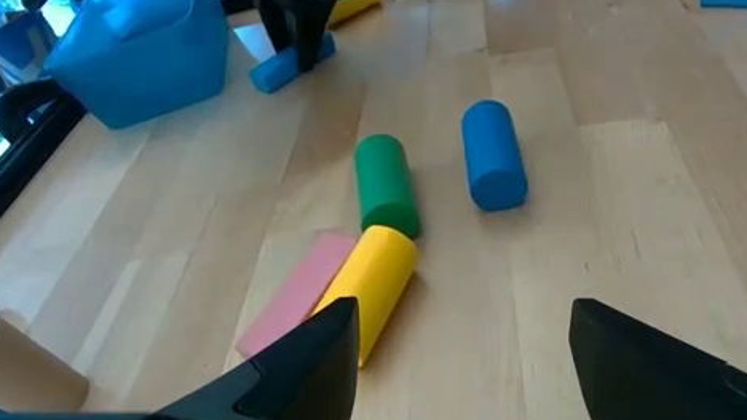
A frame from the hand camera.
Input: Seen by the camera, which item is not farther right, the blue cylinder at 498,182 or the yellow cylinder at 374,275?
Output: the yellow cylinder
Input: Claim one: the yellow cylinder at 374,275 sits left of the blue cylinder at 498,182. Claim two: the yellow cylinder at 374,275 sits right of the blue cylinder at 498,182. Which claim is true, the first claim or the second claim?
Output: the first claim
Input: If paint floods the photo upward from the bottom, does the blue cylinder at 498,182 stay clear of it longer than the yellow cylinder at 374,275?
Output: yes
